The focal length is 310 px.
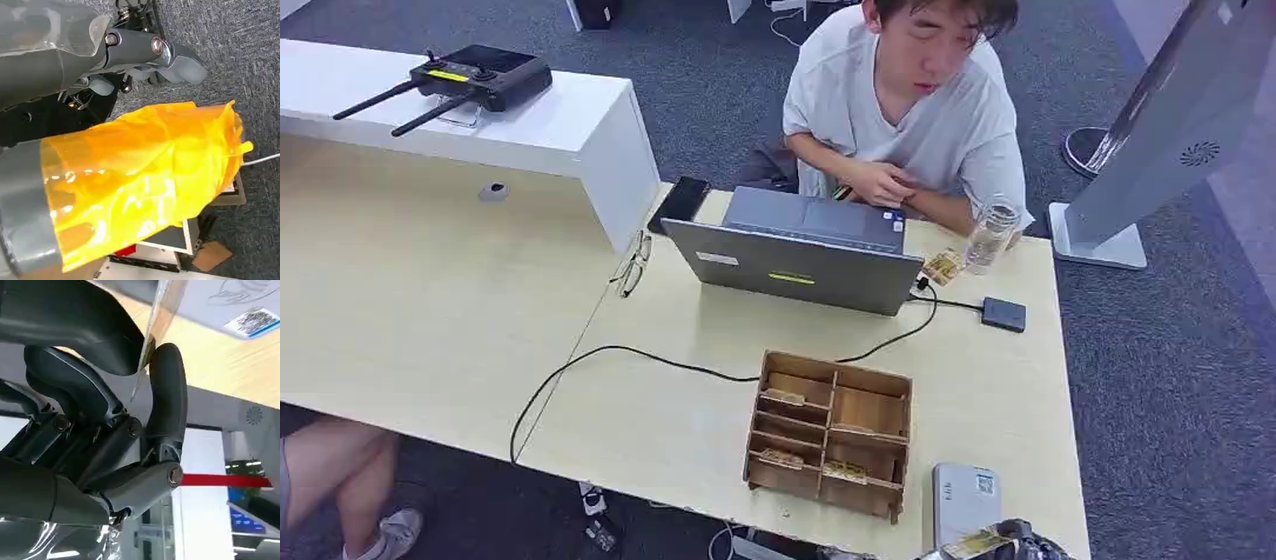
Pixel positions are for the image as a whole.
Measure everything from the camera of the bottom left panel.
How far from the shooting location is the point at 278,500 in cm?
132.2

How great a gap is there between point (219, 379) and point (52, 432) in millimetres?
225

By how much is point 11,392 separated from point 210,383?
0.23 m

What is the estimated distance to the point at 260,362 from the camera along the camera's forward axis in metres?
0.29

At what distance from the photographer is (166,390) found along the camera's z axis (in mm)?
131

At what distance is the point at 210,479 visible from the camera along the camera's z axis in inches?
51.68

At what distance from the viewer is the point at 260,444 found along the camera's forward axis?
140.6 cm

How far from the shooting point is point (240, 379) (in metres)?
0.33

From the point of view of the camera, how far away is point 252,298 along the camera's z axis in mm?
147

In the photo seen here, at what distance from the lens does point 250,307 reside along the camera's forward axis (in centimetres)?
15.3

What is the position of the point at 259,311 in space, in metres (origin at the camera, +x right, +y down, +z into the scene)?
(0.063, -0.057, 0.156)

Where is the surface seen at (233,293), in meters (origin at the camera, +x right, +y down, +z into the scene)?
(0.045, -0.061, 0.142)

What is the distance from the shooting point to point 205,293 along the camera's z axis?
143 mm

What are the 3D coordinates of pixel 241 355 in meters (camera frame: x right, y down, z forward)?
(0.092, -0.059, 0.274)
